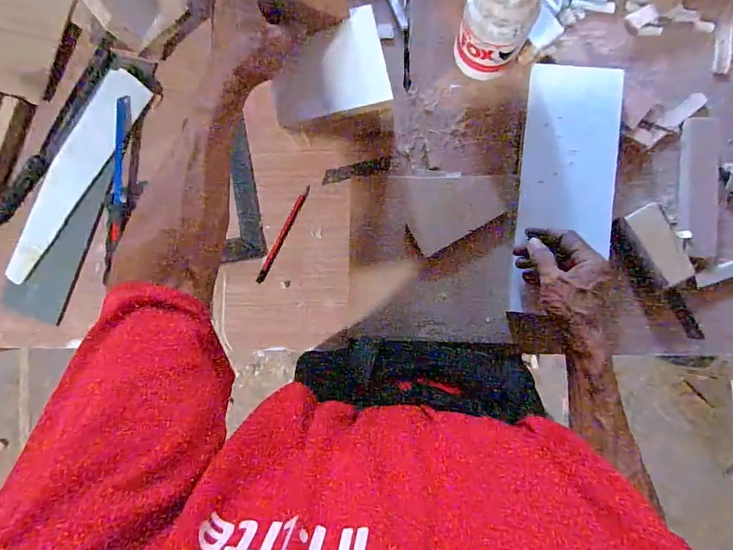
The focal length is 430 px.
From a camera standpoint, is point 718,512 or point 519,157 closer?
point 519,157

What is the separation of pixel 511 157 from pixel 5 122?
0.65 meters

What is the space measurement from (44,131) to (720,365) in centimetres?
168.8

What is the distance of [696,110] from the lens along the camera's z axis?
21.50 inches

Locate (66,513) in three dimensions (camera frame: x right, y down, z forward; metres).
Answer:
(-0.157, 0.125, 0.227)

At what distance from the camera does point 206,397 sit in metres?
0.31

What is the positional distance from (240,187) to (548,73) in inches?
15.74

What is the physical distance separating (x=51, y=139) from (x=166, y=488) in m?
0.53

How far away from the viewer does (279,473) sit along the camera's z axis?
0.31m

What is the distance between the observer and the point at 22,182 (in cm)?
57.9

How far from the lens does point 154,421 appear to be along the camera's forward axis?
27.8cm

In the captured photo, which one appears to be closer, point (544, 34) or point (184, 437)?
point (184, 437)

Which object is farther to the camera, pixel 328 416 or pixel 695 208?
pixel 695 208

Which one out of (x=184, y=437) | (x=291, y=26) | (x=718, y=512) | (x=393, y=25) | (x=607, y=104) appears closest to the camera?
(x=184, y=437)

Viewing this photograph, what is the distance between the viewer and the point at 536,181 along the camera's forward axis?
52.4 cm

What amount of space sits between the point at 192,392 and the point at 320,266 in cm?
28.0

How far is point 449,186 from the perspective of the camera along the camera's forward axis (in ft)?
1.79

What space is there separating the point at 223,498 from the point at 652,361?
1265mm

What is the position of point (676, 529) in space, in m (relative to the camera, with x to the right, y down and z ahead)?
(1.004, 0.823, 1.403)

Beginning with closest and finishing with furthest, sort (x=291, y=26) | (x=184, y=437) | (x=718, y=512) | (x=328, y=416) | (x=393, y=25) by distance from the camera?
(x=184, y=437) < (x=328, y=416) < (x=291, y=26) < (x=393, y=25) < (x=718, y=512)

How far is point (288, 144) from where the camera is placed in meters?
0.55

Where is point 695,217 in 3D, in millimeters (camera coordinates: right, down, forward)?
(404, -71, 532)

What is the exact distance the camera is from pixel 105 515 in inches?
9.47
